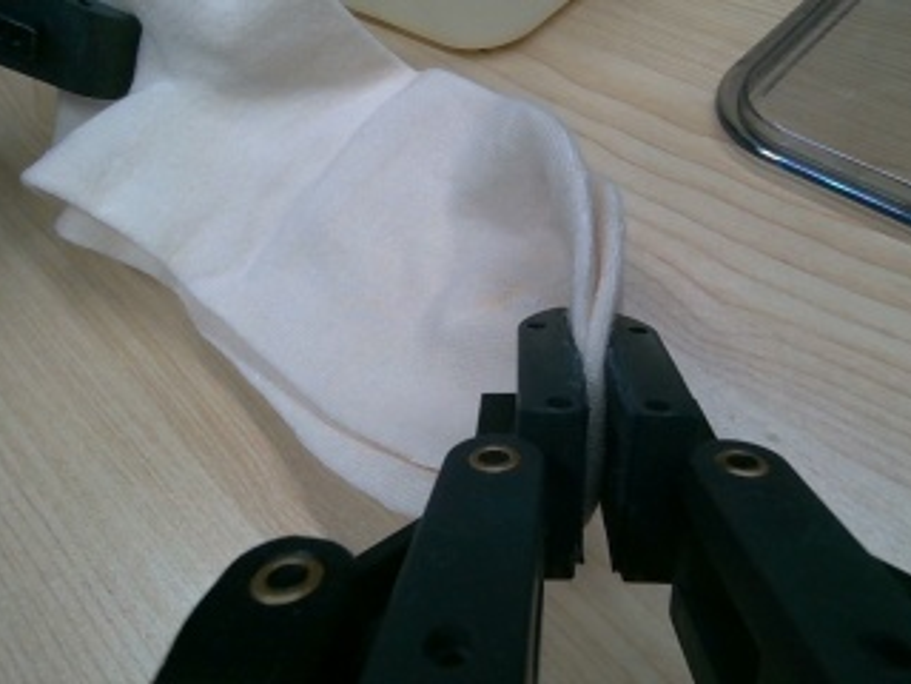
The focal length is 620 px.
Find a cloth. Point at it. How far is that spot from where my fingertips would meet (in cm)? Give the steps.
Where the fingertips would meet: pixel (580, 377), depth ≈ 11.2 cm
Cloth: pixel (362, 206), depth ≈ 15.6 cm
Ahead = object depth − fingertip depth = 15.6 − 11.2 = 4.4 cm
Right of the fingertips ≈ -5.1 cm
Down from the fingertips ≈ -4.1 cm
Total distance = √(ahead² + right² + down²) = √(4.4² + (-5.1)² + (-4.1)²) = 7.9 cm
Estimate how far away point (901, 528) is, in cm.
11.8
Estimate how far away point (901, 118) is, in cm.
17.6
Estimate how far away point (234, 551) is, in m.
0.130
